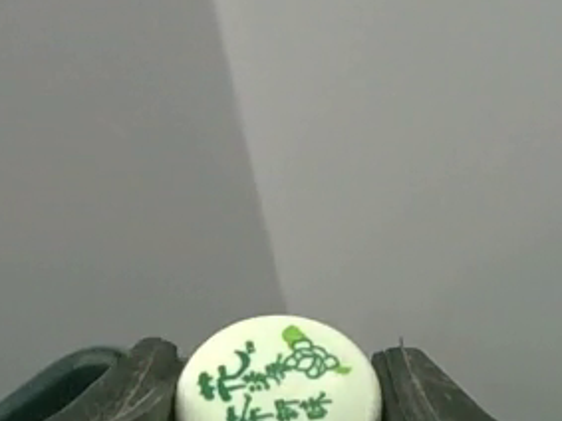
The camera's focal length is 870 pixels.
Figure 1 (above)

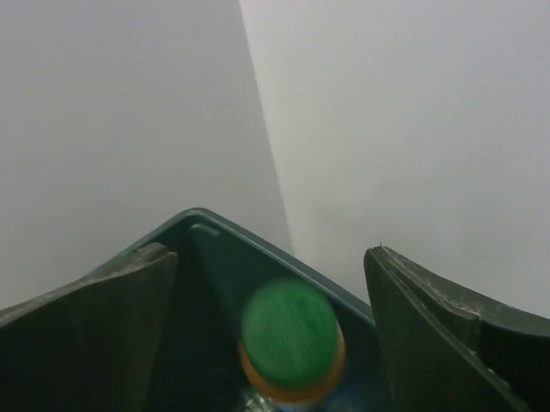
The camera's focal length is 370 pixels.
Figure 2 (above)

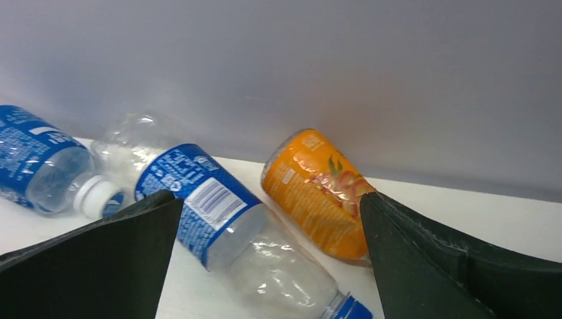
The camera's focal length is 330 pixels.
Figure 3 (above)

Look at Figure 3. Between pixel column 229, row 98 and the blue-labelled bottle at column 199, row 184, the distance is 2.6 in.
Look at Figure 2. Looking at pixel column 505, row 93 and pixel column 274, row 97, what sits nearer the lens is pixel column 505, row 93.
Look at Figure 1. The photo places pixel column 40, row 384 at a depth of 15.6 in.
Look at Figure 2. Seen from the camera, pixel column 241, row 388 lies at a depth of 20.8 in.
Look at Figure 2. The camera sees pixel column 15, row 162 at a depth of 13.7 in.
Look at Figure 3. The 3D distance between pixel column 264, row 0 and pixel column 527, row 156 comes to 8.5 in.
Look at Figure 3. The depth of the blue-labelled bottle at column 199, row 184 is 8.4 in.
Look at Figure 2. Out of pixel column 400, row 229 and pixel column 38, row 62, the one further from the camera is pixel column 400, row 229.
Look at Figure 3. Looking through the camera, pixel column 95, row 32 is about 8.0 in away.
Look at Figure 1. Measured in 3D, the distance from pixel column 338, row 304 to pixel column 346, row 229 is 2.8 in.
